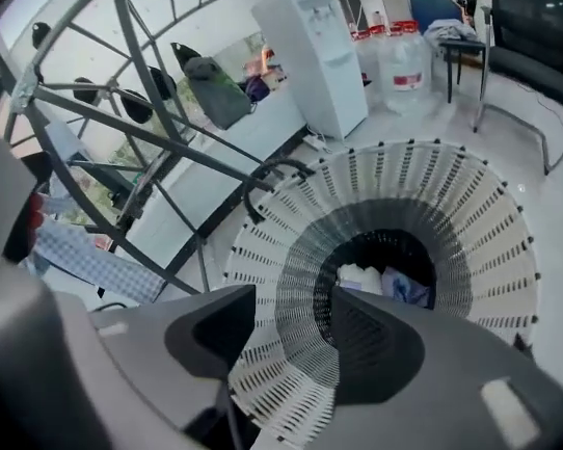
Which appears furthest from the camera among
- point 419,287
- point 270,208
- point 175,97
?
point 175,97

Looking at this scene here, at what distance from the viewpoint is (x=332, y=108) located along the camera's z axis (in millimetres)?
642

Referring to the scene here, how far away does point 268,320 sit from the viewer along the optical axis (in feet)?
0.92

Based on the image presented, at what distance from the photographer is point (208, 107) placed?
0.64 m

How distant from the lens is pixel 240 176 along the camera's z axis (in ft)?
1.14

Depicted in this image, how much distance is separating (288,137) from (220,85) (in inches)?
19.47

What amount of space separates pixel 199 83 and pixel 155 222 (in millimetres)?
759

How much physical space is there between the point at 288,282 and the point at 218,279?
1.912ft

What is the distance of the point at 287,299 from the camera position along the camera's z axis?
0.34m

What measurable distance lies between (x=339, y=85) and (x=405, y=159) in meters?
0.69

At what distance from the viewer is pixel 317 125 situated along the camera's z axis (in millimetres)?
844

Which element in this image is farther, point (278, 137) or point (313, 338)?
point (278, 137)

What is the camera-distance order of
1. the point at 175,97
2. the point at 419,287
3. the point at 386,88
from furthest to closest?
the point at 386,88 → the point at 175,97 → the point at 419,287

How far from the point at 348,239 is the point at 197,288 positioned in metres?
0.87

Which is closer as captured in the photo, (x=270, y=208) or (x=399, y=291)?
(x=270, y=208)

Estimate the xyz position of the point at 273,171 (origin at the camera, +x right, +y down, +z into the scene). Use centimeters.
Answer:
(-4.6, -29.5, 84.5)

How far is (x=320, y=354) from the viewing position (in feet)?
0.97

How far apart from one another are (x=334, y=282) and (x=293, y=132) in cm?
89.2

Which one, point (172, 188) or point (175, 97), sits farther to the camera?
point (172, 188)

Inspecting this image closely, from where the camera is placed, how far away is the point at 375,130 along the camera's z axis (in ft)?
2.37

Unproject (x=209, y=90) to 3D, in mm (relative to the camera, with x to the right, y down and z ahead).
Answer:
(-375, -651, 590)

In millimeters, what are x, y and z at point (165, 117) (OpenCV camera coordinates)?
(-221, -192, 220)

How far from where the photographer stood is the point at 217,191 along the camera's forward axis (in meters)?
0.87
